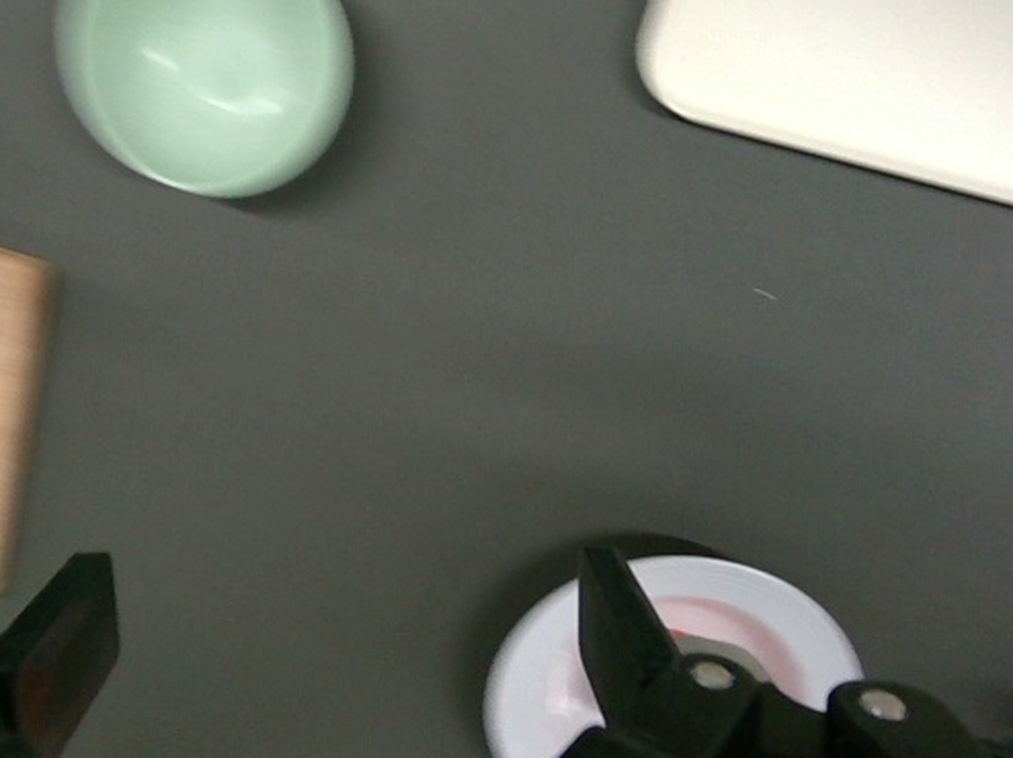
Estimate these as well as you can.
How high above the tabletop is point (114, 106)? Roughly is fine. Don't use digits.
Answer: Thirty-eight millimetres
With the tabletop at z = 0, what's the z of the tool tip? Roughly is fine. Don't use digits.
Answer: Three hundred six millimetres
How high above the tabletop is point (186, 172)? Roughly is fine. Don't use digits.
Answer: Forty-two millimetres
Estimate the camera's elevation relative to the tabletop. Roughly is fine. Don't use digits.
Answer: Four hundred fifty millimetres
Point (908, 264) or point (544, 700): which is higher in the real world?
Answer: Point (544, 700)
